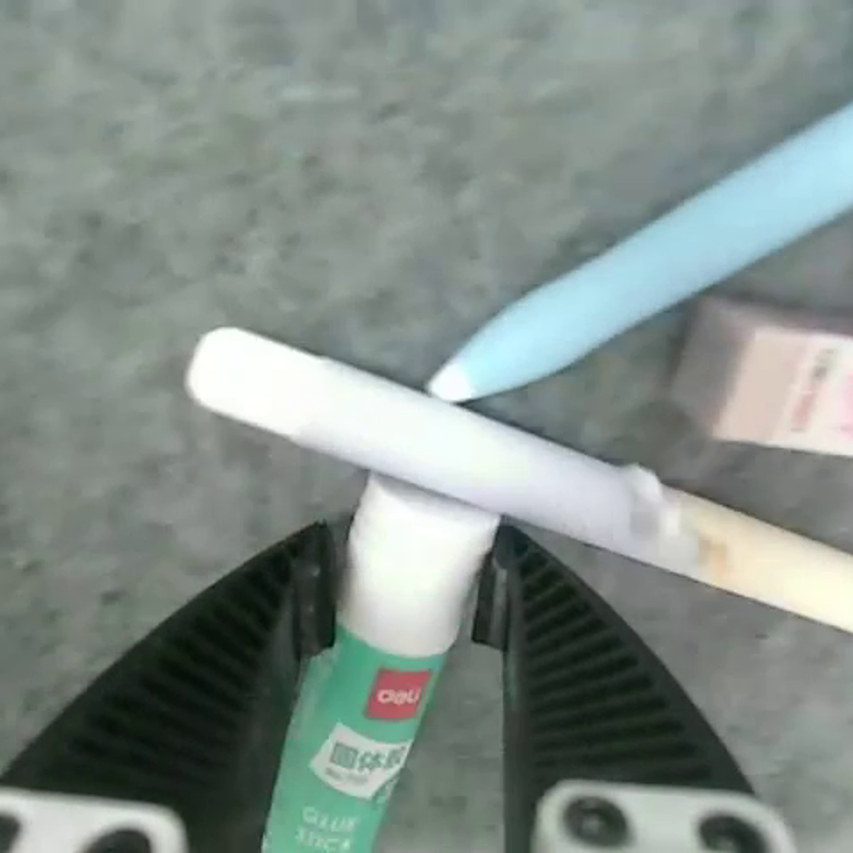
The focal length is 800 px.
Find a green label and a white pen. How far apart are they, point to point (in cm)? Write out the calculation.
Green label: at (363, 697), depth ≈ 12.4 cm
White pen: at (356, 416), depth ≈ 11.4 cm
Difference in the image plane ≈ 4.3 cm
Depth difference = 12.4 − 11.4 = 1.0 cm
Distance = √(difference in the image plane² + depth difference²) = √(4.3² + 1.0²) = 4.4 cm
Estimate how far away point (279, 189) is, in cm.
10.6
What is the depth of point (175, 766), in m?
0.08
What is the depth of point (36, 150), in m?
0.10
